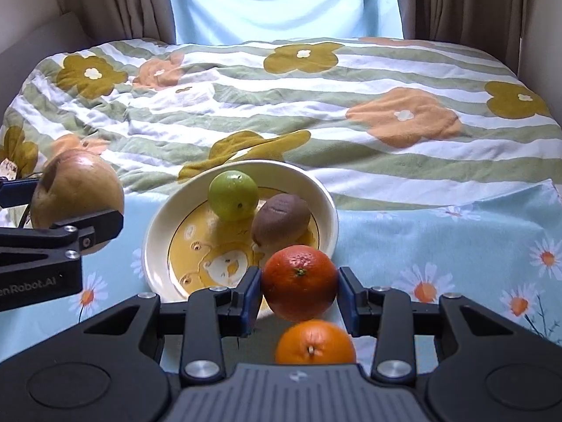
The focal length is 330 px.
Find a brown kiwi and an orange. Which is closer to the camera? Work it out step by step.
Brown kiwi: at (281, 218), depth ≈ 31.0 cm
Orange: at (315, 343), depth ≈ 21.4 cm
Depths: 21.4 < 31.0
Closer to the camera: orange
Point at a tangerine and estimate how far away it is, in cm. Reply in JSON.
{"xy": [300, 283], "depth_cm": 12.1}
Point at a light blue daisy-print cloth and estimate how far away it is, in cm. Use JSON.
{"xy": [446, 243], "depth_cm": 31.1}
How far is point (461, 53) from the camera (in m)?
1.035
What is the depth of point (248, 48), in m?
1.140
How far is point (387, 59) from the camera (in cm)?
99.2
